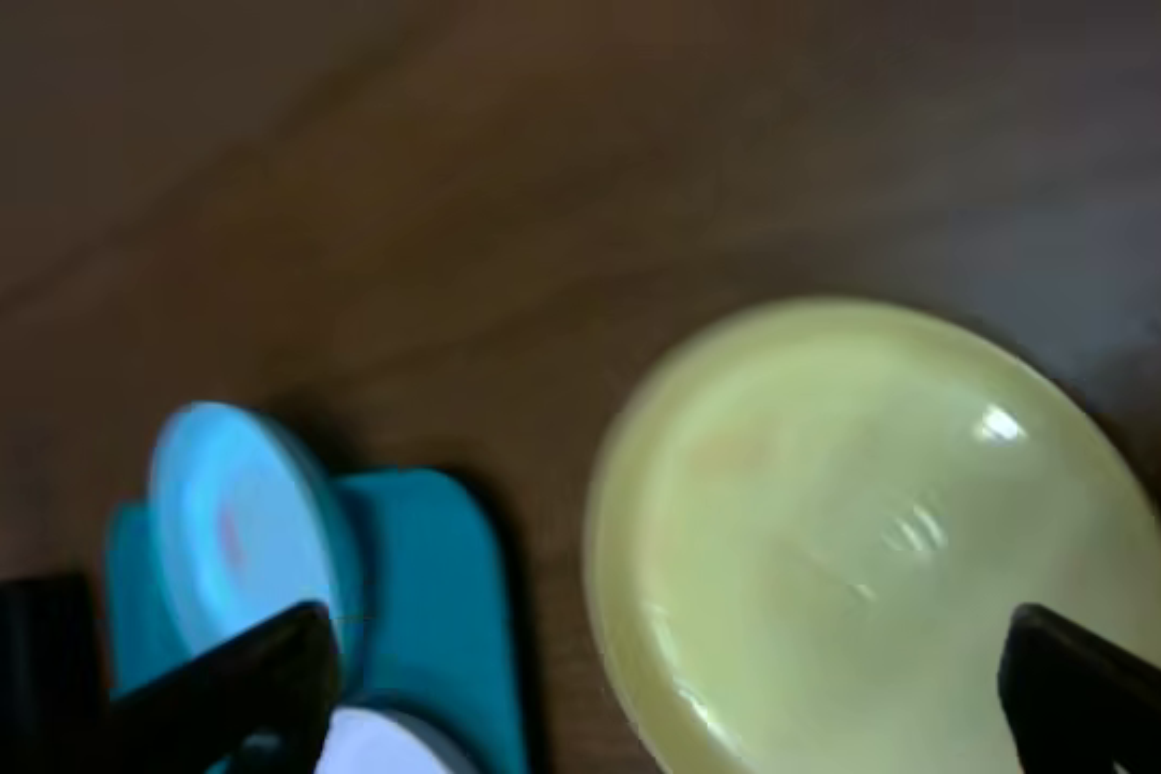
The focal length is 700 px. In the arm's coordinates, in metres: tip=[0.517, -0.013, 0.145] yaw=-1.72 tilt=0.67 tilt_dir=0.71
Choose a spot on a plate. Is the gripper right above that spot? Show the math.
Plate: at (878, 536)
Going straight down, the gripper lands at: (902, 496)
Gap right in the image ≈ -0.008 m
Gap up in the image ≈ -0.014 m
Image right, in the arm's axes = (cos(yaw), sin(yaw)) = (cos(-1.72), sin(-1.72)) = (-0.149, -0.989)
Image up, in the arm's axes = (-sin(yaw), cos(yaw)) = (0.989, -0.149)
Move = gap right × image right + gap up × image up = -0.008 × (-0.149, -0.989) + (-0.014) × (0.989, -0.149) = (-0.013, 0.010) m
Target = tip + move = (0.517, -0.013) + (-0.013, 0.010) = (0.504, -0.003) m
Distance to move = √((-0.013)² + 0.010²) = 0.016 m
Lined up (within 0.02 m)? 0.016 < 0.02, so yes
